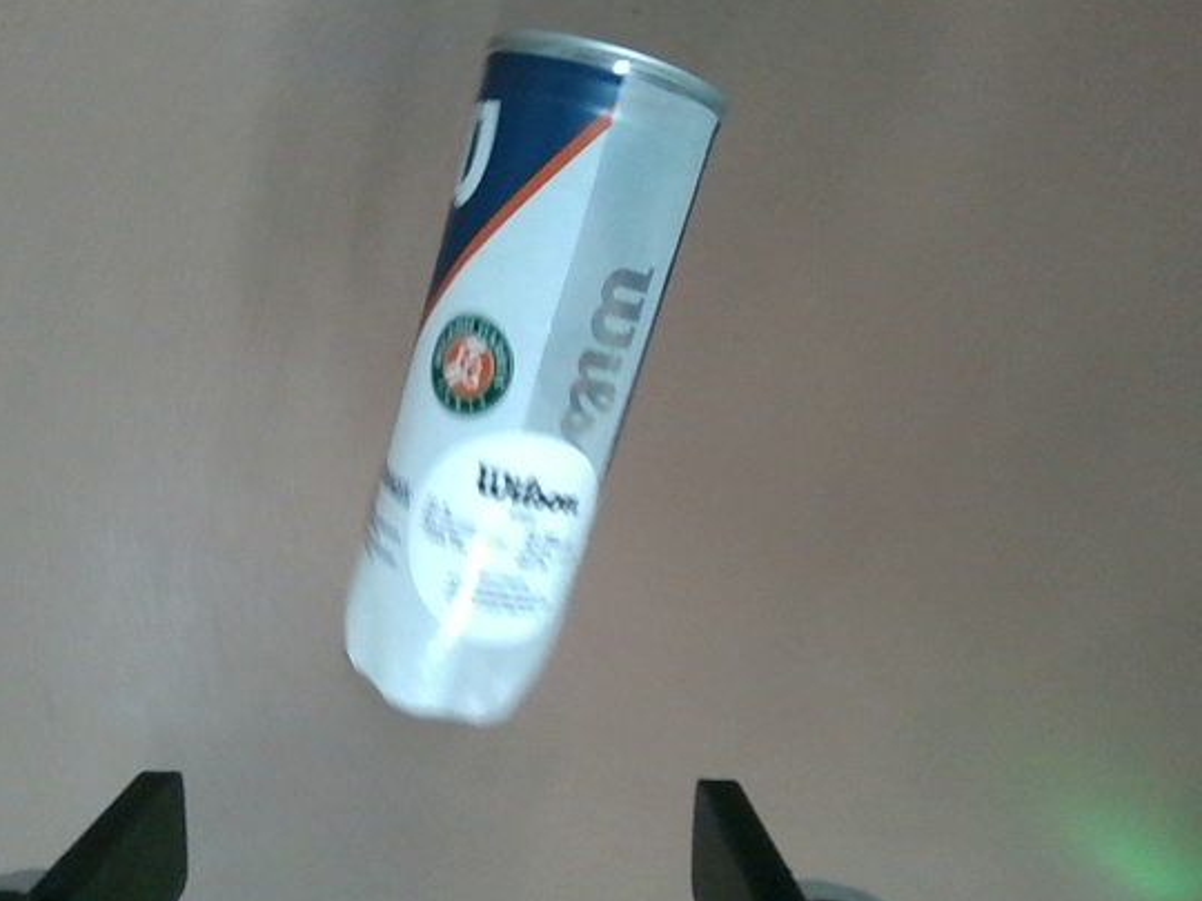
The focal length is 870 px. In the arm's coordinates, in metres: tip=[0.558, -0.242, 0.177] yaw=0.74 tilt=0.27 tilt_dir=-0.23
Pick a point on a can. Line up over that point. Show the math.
Can: at (590, 132)
Spot straight below the gripper: (404, 583)
Error right in the image ~ 0.057 m
Error up in the image ~ 0.134 m
Image right, in the arm's axes = (cos(yaw), sin(yaw)) = (cos(0.74), sin(0.74)) = (0.738, 0.674)
Image up, in the arm's axes = (-sin(yaw), cos(yaw)) = (-0.674, 0.738)
Move = error right * image right + error up * image up = 0.057 * (0.738, 0.674) + 0.134 * (-0.674, 0.738) = (-0.048, 0.137) m
Target = tip + move = (0.558, -0.242) + (-0.048, 0.137) = (0.510, -0.105) m
Length of the move = sqrt((-0.048)**2 + 0.137**2) = 0.145 m
Lined up to begin with (within 0.02 m)? 0.145 >= 0.02, so no
